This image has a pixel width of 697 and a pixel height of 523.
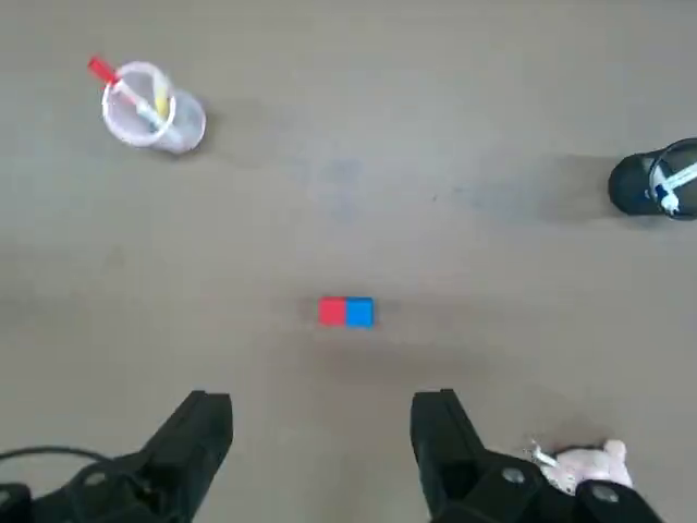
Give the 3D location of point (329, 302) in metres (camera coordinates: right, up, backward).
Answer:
(-0.031, -0.050, -0.576)

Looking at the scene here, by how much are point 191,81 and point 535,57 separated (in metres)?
0.468

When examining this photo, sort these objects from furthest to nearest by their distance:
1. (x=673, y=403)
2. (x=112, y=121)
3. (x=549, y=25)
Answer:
(x=673, y=403) > (x=549, y=25) > (x=112, y=121)

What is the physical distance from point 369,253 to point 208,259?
0.769 feet

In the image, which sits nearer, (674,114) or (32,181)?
(674,114)

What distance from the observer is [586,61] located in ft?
1.794

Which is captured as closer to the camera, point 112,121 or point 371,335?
point 112,121

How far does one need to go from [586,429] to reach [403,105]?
0.527m

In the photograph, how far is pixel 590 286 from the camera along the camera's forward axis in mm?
578

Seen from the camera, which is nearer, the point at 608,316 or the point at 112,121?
the point at 112,121

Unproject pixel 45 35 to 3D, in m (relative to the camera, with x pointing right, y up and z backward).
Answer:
(-0.435, 0.327, -0.594)

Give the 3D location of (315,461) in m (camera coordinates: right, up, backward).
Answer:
(-0.055, -0.296, -0.635)

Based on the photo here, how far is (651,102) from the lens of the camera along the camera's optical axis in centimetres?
54.7

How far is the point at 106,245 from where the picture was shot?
621mm

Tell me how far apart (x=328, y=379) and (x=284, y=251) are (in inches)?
7.82

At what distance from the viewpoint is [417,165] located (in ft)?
1.893

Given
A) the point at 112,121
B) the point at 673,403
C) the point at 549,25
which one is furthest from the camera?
the point at 673,403

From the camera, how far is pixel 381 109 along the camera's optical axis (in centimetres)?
57.2

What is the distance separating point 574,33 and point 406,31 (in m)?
0.218

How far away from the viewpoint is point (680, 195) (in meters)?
0.492

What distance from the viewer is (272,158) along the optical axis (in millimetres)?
590

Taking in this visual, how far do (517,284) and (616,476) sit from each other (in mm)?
275

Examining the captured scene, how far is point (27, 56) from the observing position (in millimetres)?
599
